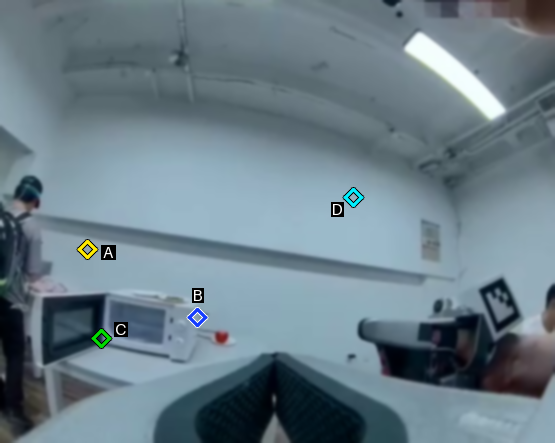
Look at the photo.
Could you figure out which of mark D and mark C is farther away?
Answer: Mark D
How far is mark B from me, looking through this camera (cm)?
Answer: 95 centimetres
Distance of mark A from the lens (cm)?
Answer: 175 centimetres
